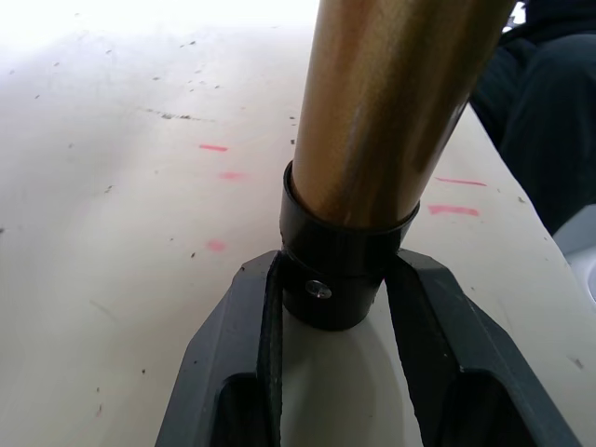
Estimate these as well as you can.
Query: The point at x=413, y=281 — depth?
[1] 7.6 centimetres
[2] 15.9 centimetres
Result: [1] 7.6 centimetres
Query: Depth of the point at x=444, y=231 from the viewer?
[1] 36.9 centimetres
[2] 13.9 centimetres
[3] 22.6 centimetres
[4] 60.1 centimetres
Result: [2] 13.9 centimetres
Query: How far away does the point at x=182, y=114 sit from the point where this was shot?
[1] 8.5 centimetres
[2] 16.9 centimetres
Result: [2] 16.9 centimetres
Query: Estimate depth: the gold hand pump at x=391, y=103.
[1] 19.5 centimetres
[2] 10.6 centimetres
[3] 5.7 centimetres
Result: [3] 5.7 centimetres
